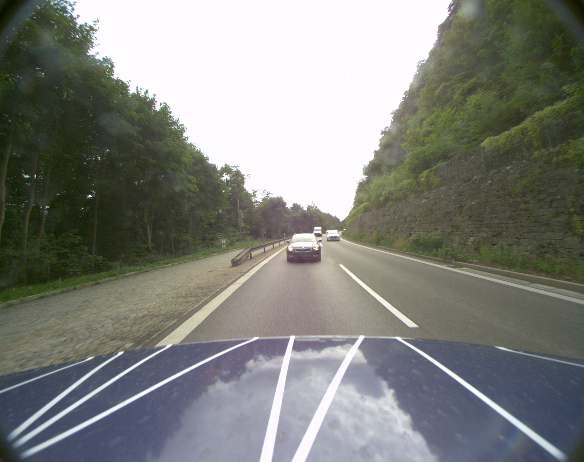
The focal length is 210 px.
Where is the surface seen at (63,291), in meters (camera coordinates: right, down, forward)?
(-9.57, 2.41, 8.54)

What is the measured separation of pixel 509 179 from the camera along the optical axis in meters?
7.88

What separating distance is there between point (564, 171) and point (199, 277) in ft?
43.1

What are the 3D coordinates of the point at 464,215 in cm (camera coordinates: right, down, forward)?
(810, -86, 971)

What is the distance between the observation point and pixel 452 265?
333 inches

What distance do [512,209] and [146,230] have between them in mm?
22008

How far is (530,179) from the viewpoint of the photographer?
7.03 meters

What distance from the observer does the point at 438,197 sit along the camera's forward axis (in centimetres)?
1202

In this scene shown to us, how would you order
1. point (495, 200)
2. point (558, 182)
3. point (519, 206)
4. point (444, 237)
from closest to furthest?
point (558, 182) < point (519, 206) < point (495, 200) < point (444, 237)

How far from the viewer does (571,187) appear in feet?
19.5

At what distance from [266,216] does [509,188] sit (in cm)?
5412

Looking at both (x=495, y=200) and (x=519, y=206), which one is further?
(x=495, y=200)

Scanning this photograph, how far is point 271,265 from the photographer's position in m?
10.4

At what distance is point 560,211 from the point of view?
6.14 metres

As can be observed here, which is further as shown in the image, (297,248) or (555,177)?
(297,248)

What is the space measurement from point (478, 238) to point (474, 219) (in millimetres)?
989

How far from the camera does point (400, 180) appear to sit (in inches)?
839

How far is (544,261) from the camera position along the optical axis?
6.11 metres

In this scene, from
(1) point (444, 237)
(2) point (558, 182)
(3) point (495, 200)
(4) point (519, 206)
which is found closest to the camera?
(2) point (558, 182)

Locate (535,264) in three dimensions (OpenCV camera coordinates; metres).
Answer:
(7.34, 0.95, 6.21)

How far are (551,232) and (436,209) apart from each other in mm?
5875

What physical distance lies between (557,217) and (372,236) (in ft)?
55.7

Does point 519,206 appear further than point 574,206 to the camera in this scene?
Yes
